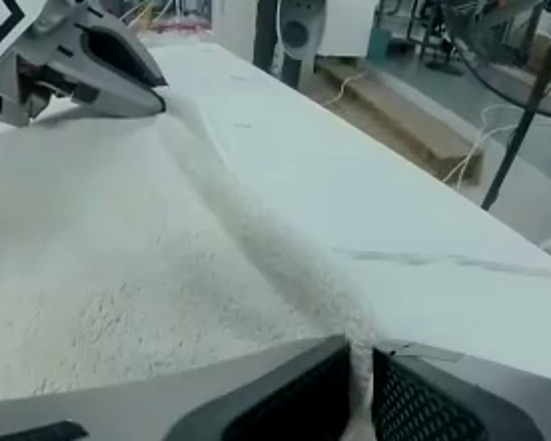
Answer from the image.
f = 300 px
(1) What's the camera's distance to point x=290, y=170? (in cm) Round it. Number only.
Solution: 21
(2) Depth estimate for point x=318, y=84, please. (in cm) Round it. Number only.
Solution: 242
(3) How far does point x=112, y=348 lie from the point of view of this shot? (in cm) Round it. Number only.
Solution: 12
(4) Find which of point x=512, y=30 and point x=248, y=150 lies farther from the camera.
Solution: point x=512, y=30
